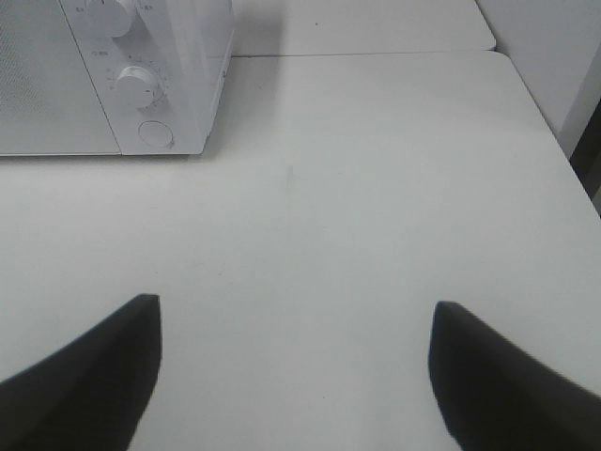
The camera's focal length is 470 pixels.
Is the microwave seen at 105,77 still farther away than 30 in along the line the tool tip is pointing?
no
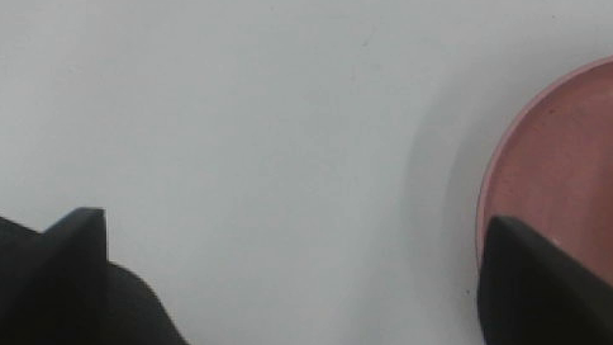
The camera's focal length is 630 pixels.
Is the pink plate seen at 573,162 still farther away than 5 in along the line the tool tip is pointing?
yes
